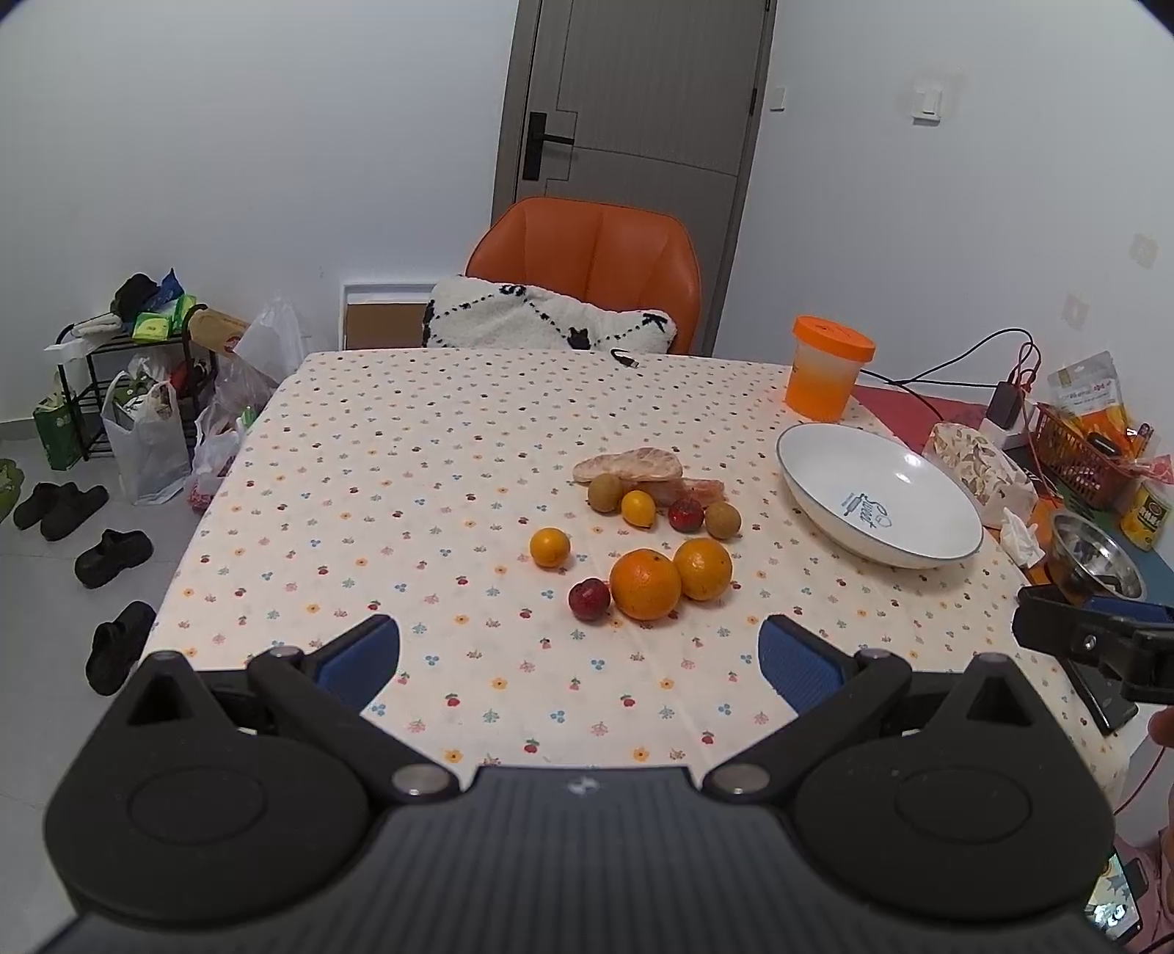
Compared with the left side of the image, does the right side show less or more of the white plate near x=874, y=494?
more
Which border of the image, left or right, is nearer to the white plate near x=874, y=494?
right
